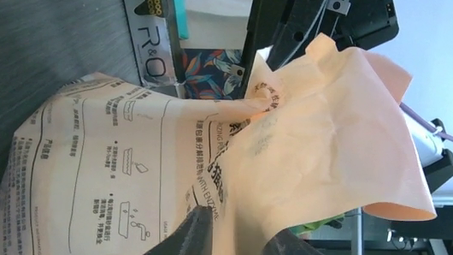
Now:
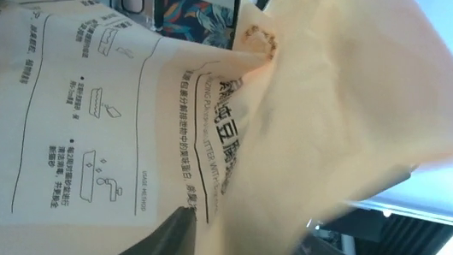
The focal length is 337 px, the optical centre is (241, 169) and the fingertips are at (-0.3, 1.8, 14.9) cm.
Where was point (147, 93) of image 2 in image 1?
[168, 146]
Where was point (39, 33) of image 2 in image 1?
[80, 114]
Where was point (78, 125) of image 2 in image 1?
[115, 183]
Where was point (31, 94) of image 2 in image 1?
[79, 163]
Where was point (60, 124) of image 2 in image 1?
[101, 183]
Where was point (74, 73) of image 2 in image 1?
[109, 139]
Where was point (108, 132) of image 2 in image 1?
[139, 185]
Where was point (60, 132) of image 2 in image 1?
[101, 189]
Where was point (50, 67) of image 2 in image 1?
[90, 138]
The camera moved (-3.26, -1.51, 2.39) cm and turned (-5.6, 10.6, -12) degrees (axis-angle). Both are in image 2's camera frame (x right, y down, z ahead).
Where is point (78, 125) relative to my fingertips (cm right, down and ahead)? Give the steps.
In image 1: (115, 183)
Lens distortion: small
Corrected for the turn = (115, 183) rotated by (5.6, -10.6, 12) degrees = (41, 114)
Shift in x = 41 - 78 = -37 px
Pixels from centre = 41 - 241 = -200 px
Depth = (focal length * move right - pixels from centre * move ahead) / shift = (337 * (-3.26) - (-200) * 2.39) / (-37) = (-1098.62 - (-478)) / (-37) = -620.62 / (-37) = 16.8 cm
Right of the camera = (x - centre x) * depth / focal length = (78 - 241) * 16.8 / 337 = -8.1 cm
Down from the camera = (y - centre y) * depth / focal length = (125 - 169) * 16.8 / 337 = -2.2 cm
From the fingertips = (right, down, depth) - fingertips = (-8.1, -2.2, 16.8) - (-0.3, 1.8, 14.9) = (-7.8, -4.0, 1.9) cm
Would closing now pinch that exact spot? no
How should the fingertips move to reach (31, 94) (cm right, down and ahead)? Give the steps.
In image 1: (79, 163)
Lens distortion: small
Corrected for the turn = (79, 163) rotated by (5.6, -10.6, 12) degrees = (1, 82)
Shift in x = 1 - 31 = -30 px
Pixels from centre = 1 - 241 = -240 px
Depth = (focal length * move right - pixels from centre * move ahead) / shift = (337 * (-3.26) - (-240) * 2.39) / (-30) = (-1098.62 - (-573.6)) / (-30) = -525.02 / (-30) = 17.5 cm
Right of the camera: about -11.1 cm
Down from the camera: about -3.9 cm
From the fingertips = (right, down, depth) - fingertips = (-11.1, -3.9, 17.5) - (-0.3, 1.8, 14.9) = (-10.8, -5.7, 2.6) cm
Would closing now pinch that exact spot? no
